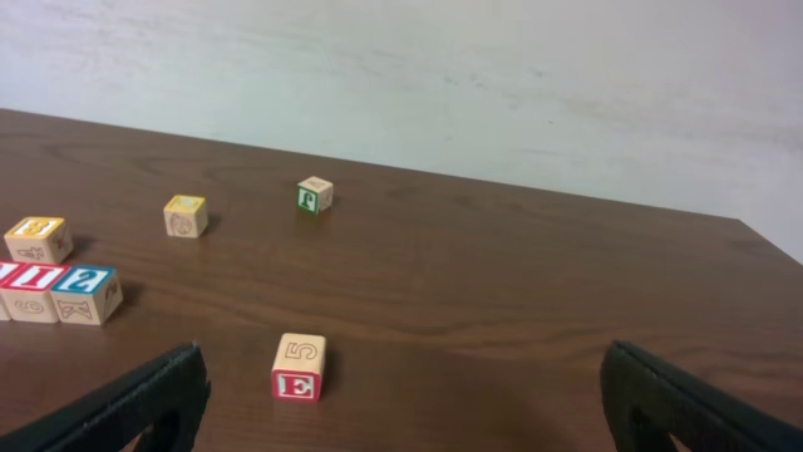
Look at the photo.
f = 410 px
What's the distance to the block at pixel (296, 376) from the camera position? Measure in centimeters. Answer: 25.5 centimeters from the camera.
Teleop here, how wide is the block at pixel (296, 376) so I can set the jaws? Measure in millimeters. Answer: About 30 millimeters.
